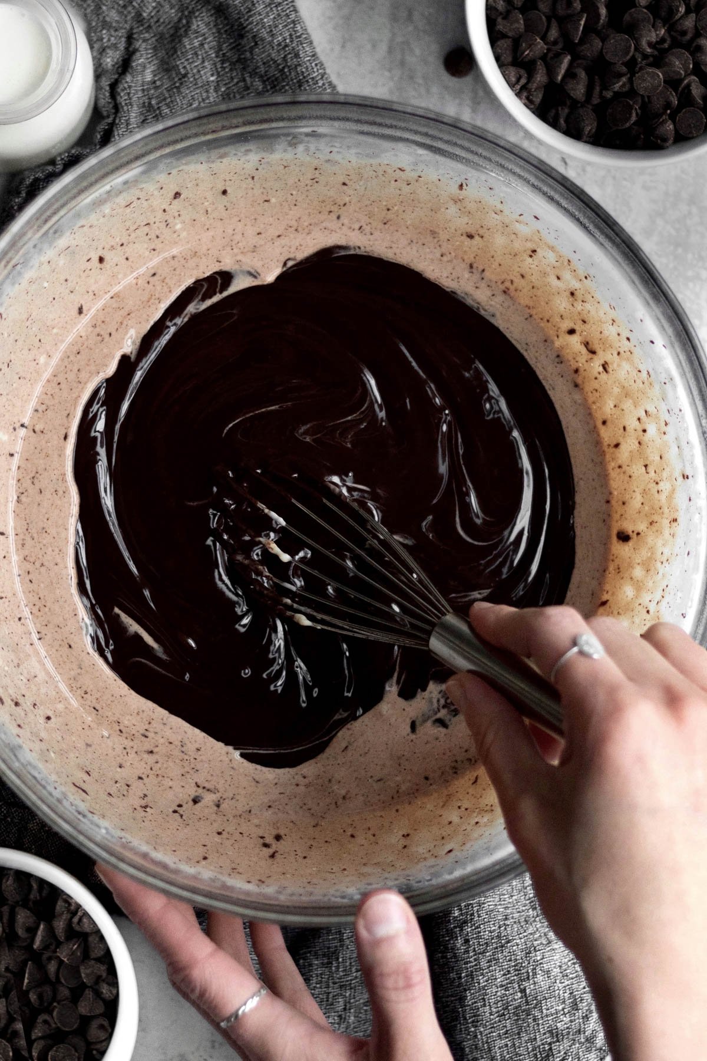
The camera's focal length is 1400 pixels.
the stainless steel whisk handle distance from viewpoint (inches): 17.2
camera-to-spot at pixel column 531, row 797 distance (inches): 16.6
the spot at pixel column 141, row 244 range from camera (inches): 21.2
